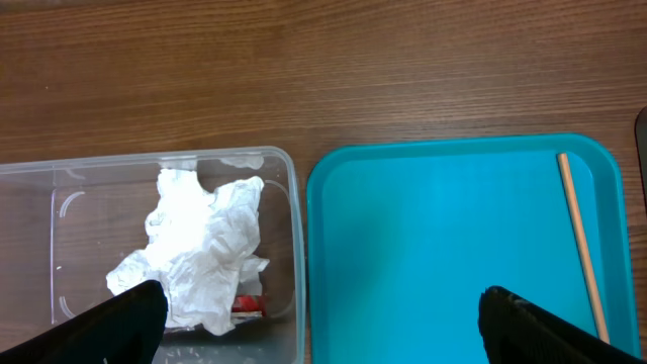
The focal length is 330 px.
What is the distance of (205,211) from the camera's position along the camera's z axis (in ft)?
1.078

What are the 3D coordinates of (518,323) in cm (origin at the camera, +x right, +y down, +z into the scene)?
(4.6, 3.3, 7.8)

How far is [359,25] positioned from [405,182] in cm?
18.2

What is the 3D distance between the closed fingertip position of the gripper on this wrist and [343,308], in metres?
0.268

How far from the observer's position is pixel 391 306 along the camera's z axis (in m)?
0.339

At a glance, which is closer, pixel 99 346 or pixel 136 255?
pixel 99 346

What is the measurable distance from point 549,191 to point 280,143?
0.286 m

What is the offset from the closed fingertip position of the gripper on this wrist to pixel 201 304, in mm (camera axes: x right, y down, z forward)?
(-115, 81, 212)

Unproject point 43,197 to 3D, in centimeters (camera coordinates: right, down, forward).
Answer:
(-32.5, 1.7, 37.7)

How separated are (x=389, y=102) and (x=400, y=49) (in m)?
0.061

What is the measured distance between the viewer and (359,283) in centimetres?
34.4

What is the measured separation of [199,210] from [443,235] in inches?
9.82

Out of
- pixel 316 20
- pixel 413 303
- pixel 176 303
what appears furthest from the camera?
pixel 316 20

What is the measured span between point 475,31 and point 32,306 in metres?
0.583

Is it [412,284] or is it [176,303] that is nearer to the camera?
[176,303]

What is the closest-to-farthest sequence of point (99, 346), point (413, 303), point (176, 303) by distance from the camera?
point (99, 346)
point (176, 303)
point (413, 303)

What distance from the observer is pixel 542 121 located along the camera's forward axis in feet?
1.118

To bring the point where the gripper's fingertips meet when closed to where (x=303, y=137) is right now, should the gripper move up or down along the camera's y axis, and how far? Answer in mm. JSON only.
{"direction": "up", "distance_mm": 84}

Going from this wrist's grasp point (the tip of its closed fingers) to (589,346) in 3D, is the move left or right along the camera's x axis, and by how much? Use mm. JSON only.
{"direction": "right", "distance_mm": 51}

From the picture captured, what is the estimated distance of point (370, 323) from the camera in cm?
34.0

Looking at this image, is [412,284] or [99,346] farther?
[412,284]

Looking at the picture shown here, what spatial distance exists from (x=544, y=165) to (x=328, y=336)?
0.286 m

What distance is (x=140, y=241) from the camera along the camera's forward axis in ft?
1.211

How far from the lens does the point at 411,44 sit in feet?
1.177

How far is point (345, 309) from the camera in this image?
13.51 inches

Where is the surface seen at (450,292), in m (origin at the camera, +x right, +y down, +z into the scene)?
(0.129, 0.112, 0.335)

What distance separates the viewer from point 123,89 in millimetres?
386
